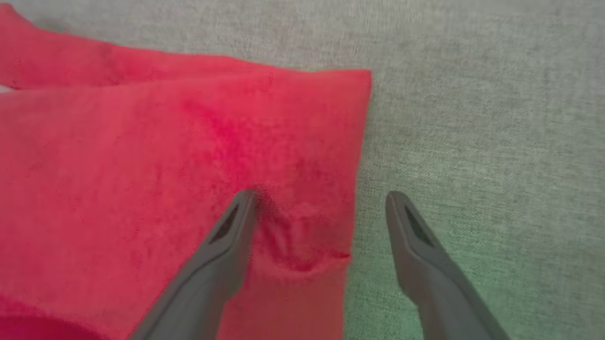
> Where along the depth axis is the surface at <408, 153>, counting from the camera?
About 13.0 centimetres.
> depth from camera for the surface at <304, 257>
Roughly 11.7 centimetres.
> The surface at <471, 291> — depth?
The camera is 7.1 centimetres from the surface at <471, 291>.
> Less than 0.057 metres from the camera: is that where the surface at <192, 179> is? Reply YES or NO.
NO
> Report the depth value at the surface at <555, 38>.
About 12.8 centimetres from the camera.
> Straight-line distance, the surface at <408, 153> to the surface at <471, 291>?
Close to 6.8 centimetres.
